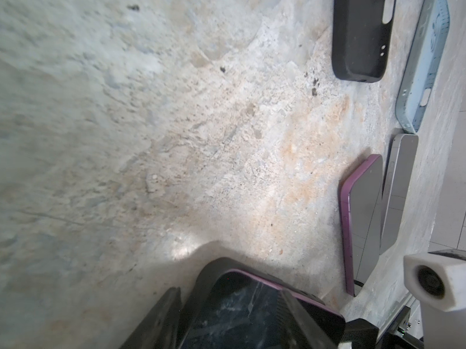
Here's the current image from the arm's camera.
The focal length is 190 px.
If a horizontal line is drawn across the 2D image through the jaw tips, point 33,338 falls below it.
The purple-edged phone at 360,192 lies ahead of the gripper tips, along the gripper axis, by 9.6 centimeters.
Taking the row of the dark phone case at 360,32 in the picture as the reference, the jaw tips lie below it.
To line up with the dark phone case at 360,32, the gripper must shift right.
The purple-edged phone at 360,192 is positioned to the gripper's right.
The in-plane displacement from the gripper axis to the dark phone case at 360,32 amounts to 10.3 centimeters right and 12.0 centimeters up.
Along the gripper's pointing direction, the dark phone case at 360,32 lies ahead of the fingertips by 12.1 centimeters.
